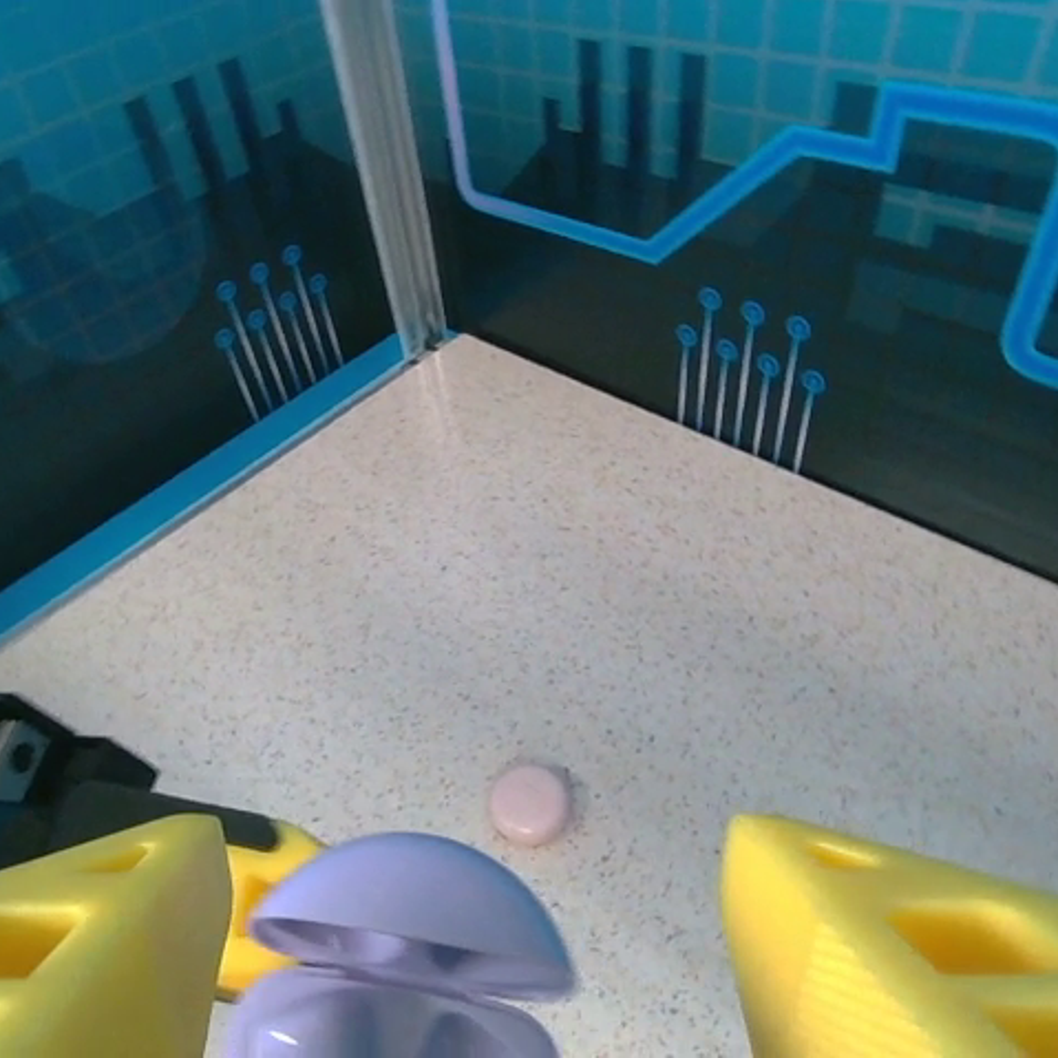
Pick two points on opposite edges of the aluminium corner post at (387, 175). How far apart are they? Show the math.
Real span ≈ 5.6 cm
Opposite edges: (361, 181), (419, 169)
Span in the image = √((419 − 361)² + (181 − 169)²) = 59 px
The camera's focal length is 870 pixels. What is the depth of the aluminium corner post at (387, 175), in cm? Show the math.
Depth = focal length × real span / span in the image = 870 × 5.6 / 59 = 82.6 cm
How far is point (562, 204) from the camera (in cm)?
71.6
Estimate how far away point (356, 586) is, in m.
0.67
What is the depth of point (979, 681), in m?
0.54
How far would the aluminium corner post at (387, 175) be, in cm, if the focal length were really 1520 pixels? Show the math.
Depth = focal length × real span / span in the image = 1520 × 5.6 / 59 = 144.3 cm
